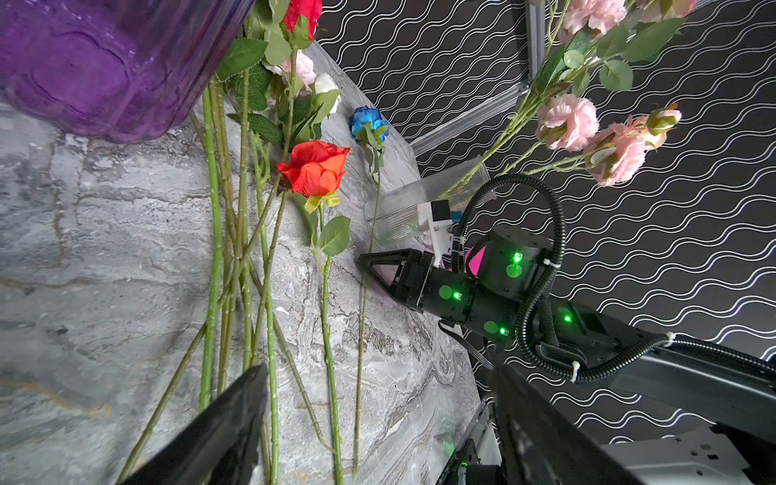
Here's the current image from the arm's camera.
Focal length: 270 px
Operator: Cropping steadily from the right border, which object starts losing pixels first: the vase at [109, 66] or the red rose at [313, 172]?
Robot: the red rose
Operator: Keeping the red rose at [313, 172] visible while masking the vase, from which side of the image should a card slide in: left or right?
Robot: left
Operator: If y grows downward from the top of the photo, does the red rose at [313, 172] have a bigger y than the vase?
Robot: yes
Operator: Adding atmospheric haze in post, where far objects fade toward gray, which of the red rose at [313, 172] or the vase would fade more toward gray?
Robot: the red rose
